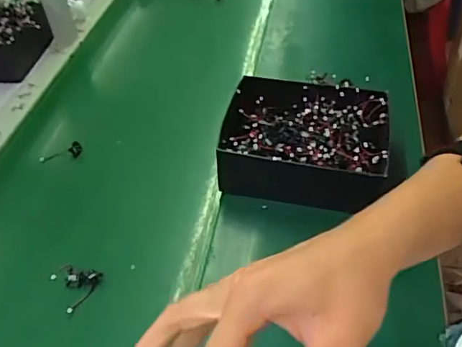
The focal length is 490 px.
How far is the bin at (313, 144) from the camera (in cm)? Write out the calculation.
Edge pixels: (216, 146), (390, 146)
Real size: about 26.1 cm
Size in pixels = 390 - 216 = 174 px
Depth = focal length * real size / size in pixels = 490 * 26.1 / 174 = 73.5 cm
